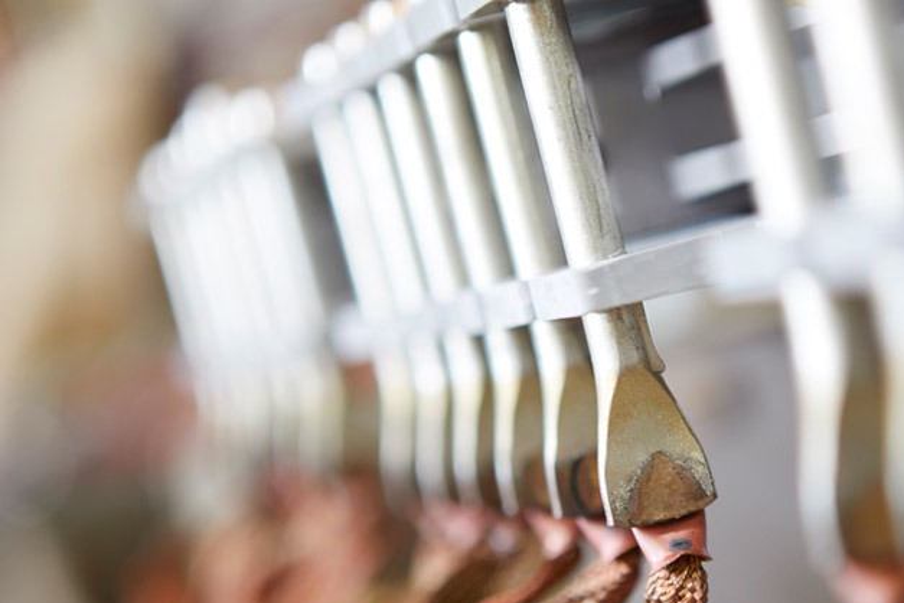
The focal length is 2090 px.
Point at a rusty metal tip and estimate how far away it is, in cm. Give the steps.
Pixel: (649, 455)
Opposite edges: (630, 370), (663, 521)
Size in the image = sqrt((663 - 630)^2 + (521 - 370)^2) = 155 px
Actual size: about 2.4 cm
Depth = focal length * actual size / size in the image = 2090 * 2.4 / 155 = 32.4 cm
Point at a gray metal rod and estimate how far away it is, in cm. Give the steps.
Pixel: (537, 260)
Opposite edges: (485, 26), (584, 511)
Size in the image = sqrt((584 - 485)^2 + (511 - 26)^2) = 495 px
Actual size: about 8.1 cm
Depth = focal length * actual size / size in the image = 2090 * 8.1 / 495 = 34.2 cm
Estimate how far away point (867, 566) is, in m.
0.394
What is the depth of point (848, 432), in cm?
39.4
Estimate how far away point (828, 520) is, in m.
0.392
